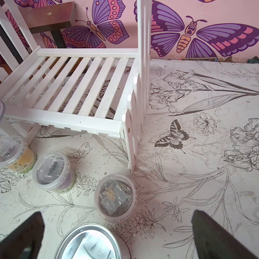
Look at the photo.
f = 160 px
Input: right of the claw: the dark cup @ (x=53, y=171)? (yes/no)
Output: No.
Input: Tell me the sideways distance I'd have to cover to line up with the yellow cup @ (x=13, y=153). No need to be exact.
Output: Something like 23cm to the left.
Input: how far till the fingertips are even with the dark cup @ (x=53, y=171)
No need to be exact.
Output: About 17cm along the axis.
